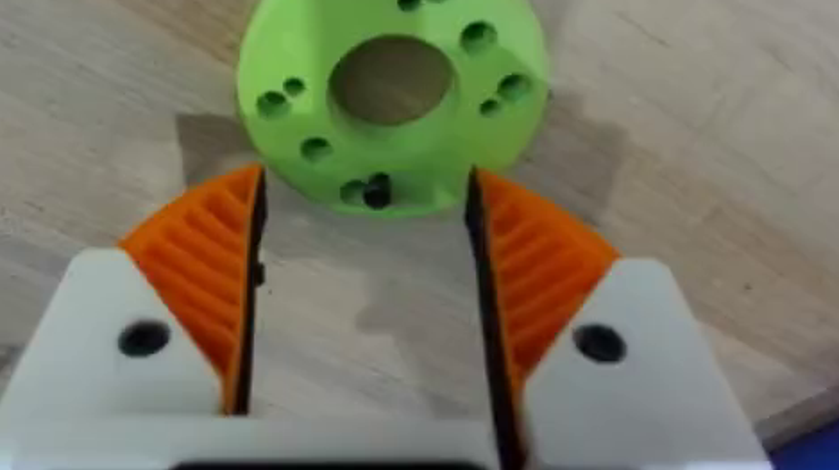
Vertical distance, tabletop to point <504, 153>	2 cm
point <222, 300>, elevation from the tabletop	9 cm
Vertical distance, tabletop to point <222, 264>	8 cm
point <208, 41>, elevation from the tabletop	0 cm
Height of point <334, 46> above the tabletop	2 cm
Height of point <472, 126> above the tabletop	2 cm
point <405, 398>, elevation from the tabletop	0 cm
